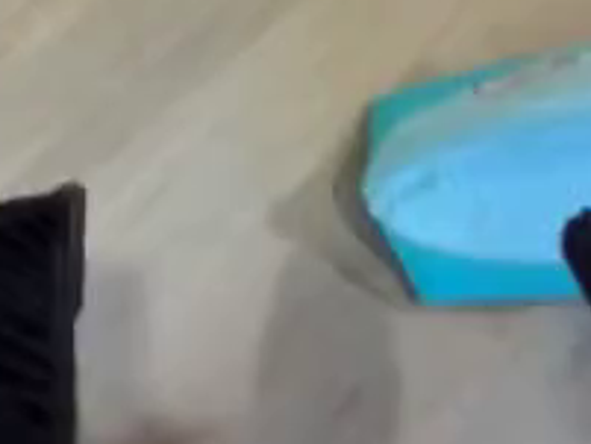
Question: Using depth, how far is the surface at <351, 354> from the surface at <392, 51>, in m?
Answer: 0.110 m.

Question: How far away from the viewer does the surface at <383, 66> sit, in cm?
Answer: 39.6 cm.

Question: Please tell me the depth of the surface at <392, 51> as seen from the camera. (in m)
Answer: 0.399 m.

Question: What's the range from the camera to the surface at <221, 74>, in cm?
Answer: 37.5 cm.

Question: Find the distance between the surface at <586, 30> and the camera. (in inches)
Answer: 16.9 in.

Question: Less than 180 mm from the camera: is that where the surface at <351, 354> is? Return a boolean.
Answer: False

